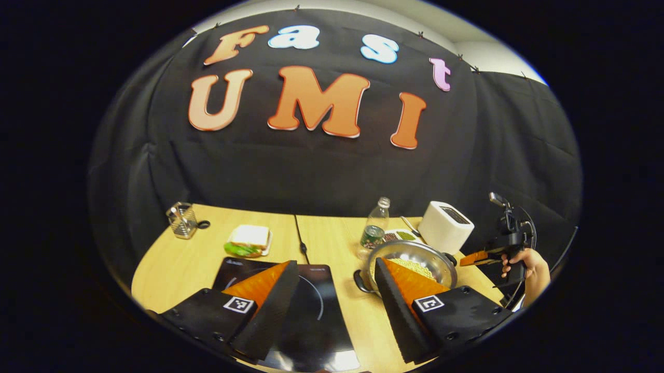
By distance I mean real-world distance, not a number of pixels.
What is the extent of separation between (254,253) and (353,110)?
0.619 m

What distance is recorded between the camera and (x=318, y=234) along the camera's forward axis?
0.565 meters

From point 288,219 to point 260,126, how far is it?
419 millimetres

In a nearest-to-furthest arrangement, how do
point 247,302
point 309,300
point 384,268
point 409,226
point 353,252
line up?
point 247,302 < point 384,268 < point 309,300 < point 353,252 < point 409,226

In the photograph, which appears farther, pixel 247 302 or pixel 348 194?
pixel 348 194

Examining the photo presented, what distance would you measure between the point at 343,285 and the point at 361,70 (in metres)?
0.803

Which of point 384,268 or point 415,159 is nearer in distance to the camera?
point 384,268

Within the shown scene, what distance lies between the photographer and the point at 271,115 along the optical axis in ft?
1.682

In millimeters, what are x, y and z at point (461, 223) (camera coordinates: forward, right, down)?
(462, 490, 151)

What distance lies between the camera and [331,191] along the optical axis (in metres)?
0.698

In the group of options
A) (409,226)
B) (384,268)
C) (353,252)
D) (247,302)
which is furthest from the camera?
(409,226)

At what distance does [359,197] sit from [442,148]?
0.516 m

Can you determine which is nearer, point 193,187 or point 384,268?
point 384,268

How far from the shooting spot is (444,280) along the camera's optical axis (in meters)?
0.298

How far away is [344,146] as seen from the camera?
60.6cm

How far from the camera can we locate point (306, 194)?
68.6 cm

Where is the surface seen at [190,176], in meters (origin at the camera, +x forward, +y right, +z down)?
(0.549, -0.638, -0.055)

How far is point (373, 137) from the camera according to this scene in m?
0.603

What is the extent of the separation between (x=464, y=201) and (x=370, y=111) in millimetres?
908

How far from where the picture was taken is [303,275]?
333 millimetres

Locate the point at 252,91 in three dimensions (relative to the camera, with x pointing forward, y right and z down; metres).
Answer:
(0.455, -0.284, -0.396)

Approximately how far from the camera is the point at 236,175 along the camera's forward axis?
0.596 m

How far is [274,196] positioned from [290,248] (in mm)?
285
